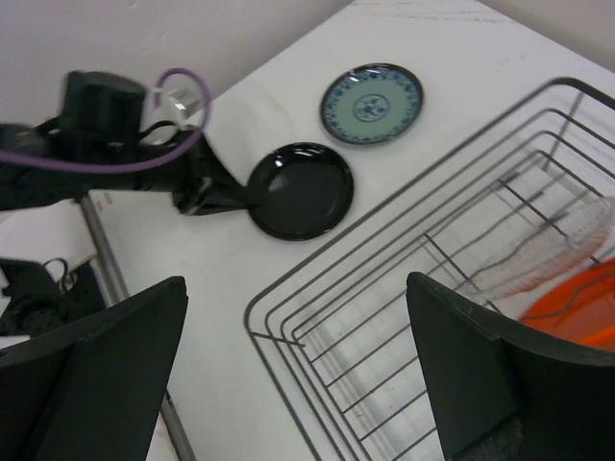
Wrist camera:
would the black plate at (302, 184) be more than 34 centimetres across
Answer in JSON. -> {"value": false}
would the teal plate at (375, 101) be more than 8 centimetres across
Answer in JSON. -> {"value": true}
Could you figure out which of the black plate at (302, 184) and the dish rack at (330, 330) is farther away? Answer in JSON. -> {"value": "black plate"}
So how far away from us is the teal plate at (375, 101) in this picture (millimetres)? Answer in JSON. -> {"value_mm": 559}
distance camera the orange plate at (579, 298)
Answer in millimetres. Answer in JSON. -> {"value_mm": 354}
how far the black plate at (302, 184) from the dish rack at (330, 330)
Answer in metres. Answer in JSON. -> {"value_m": 0.205}
